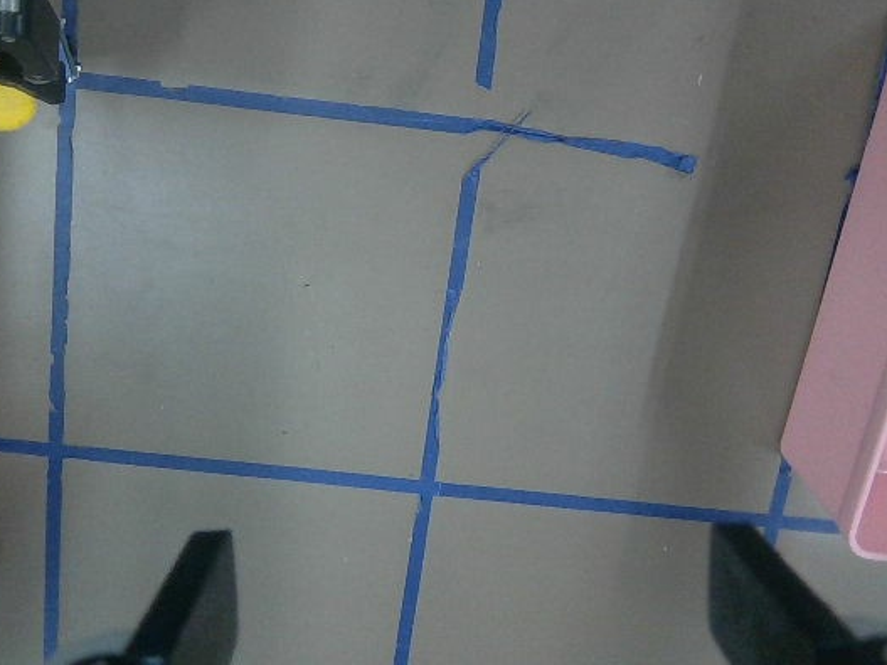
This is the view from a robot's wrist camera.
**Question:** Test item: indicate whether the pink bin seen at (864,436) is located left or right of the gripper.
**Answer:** right

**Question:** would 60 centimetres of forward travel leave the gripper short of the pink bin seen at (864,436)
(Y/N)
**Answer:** N.

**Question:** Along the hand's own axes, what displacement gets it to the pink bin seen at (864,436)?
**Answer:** 22.9 centimetres to the right, 6.1 centimetres down and 25.3 centimetres forward.

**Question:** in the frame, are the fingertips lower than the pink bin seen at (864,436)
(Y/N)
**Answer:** Y.

